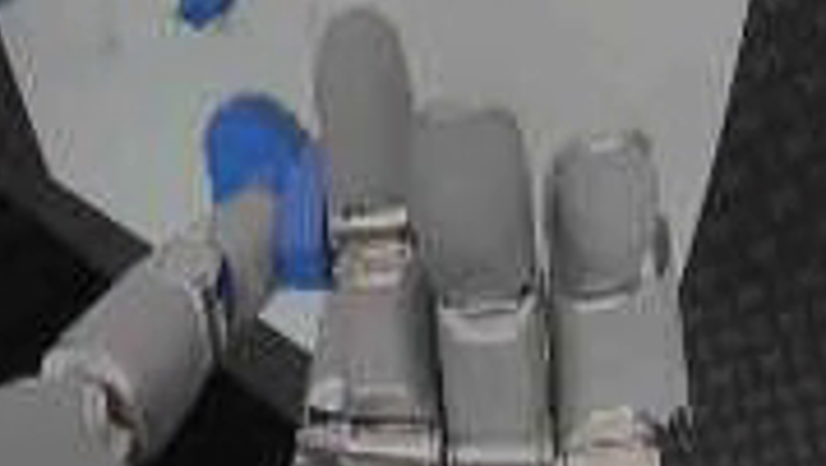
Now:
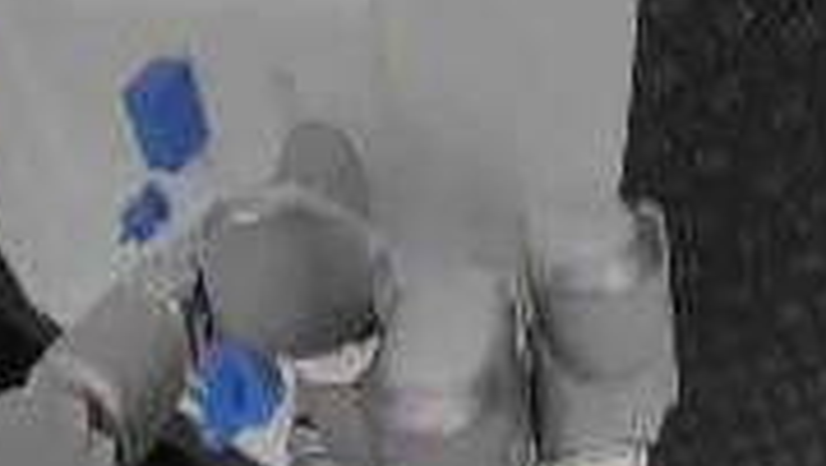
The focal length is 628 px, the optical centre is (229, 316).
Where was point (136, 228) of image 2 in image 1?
[192, 13]
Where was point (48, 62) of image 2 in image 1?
out of view
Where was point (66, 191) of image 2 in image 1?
out of view
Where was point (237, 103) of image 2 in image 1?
out of view
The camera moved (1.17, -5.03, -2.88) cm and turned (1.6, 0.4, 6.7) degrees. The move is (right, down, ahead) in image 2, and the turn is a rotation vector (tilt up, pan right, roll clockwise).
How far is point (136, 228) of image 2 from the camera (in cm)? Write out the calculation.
In image 1: (192, 13)
Lens distortion: too large to triangulate
Depth ~ 22.4 cm
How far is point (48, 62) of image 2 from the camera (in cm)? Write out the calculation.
In image 1: out of view, so can't triangulate
Depth ~ 22.7 cm
